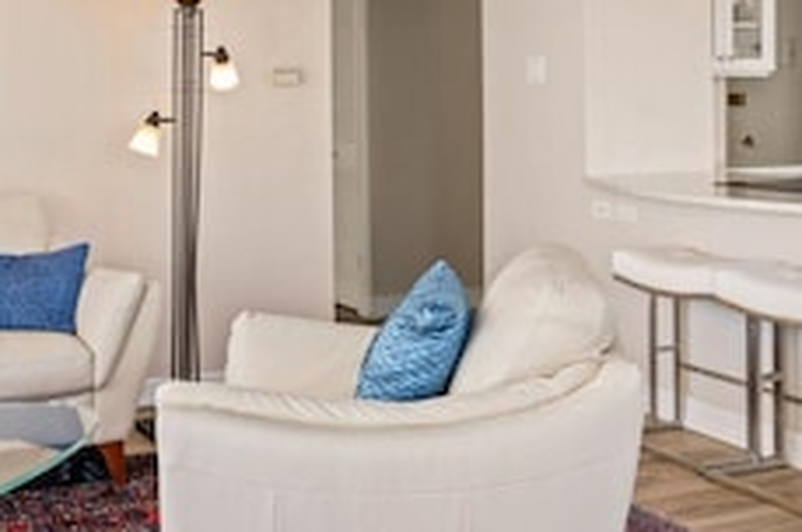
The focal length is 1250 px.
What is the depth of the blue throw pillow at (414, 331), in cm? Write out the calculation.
Opposite edges: (443, 259), (379, 402)
Physical size ≈ 37.5 cm
Size in the image = sqrt((443 - 379)^2 + (402 - 259)^2) = 157 px
Depth = focal length * physical size / size in the image = 1250 * 37.5 / 157 = 298.6 cm
